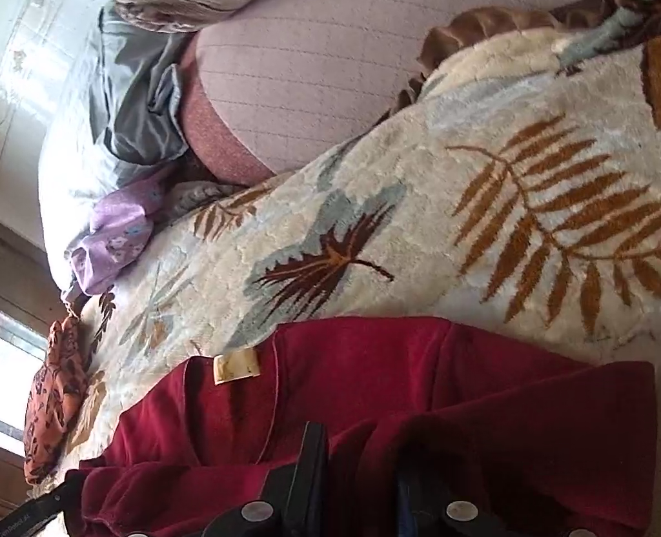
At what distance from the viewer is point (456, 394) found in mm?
149

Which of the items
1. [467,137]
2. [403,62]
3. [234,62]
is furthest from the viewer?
[234,62]

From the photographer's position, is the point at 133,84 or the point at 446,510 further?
the point at 133,84

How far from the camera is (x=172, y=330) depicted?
397 millimetres

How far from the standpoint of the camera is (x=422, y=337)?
0.565 feet

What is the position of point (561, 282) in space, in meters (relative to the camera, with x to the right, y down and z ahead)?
(0.103, 0.003, 0.157)

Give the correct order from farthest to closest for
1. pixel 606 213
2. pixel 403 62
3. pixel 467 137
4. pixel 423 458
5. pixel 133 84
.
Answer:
1. pixel 133 84
2. pixel 403 62
3. pixel 467 137
4. pixel 606 213
5. pixel 423 458

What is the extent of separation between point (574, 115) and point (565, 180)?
62 millimetres

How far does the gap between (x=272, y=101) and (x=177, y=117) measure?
0.508 ft

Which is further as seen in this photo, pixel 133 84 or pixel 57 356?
pixel 57 356

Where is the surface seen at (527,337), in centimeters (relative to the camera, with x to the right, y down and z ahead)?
(8.4, 2.7, 15.3)

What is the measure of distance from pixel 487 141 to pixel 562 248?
0.106 m

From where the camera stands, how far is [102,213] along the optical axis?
0.504m

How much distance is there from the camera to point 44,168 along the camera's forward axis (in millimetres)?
734

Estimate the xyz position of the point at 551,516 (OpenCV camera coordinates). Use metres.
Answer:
(0.070, 0.075, 0.093)

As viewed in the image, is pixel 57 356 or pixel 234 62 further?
pixel 57 356

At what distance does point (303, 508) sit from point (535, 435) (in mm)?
76

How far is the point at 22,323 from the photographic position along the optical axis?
0.896m

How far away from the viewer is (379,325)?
0.193 meters

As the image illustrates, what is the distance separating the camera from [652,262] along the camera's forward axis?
0.428ft

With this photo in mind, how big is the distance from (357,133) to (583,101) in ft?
0.780

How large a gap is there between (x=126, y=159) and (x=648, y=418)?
0.577 metres

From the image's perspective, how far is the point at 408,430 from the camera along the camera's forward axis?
0.308ft
